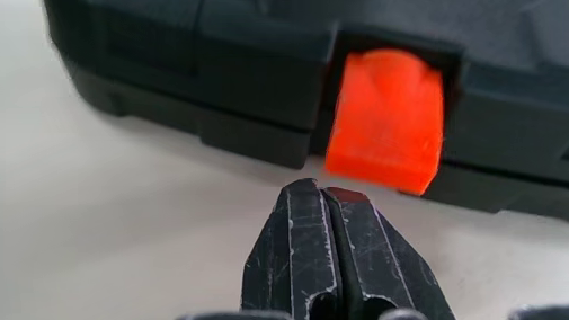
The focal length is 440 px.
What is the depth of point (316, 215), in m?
0.083
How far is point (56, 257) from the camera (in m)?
0.143
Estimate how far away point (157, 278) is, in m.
0.142
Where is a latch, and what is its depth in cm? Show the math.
Pixel: (387, 120)
Opposite edges: (377, 183), (405, 51)
Apparent size = √((405 - 377)² + (183 - 51)²) = 135 px
Actual size ≈ 3.6 cm
Depth = focal length · actual size / apparent size = 440 · 3.6 / 135 = 11.7 cm
